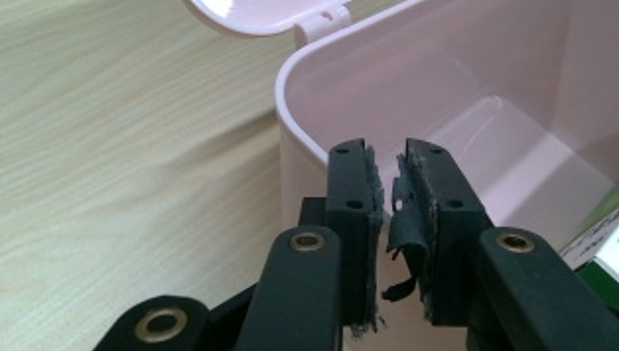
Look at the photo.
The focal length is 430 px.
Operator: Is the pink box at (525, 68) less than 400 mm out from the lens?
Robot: Yes
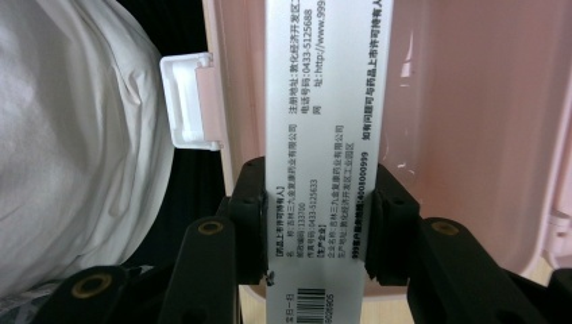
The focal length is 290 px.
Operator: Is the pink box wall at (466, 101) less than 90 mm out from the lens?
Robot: No
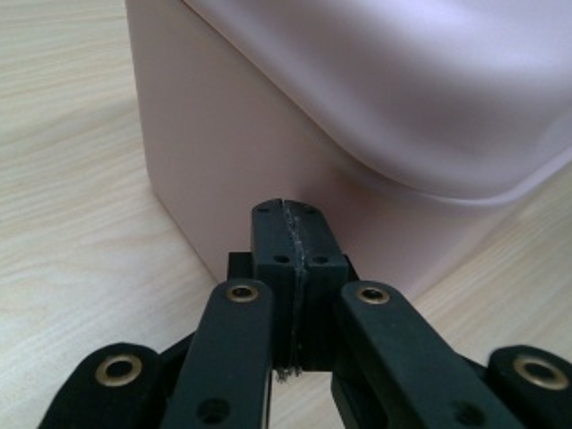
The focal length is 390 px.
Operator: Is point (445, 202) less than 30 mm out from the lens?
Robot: No
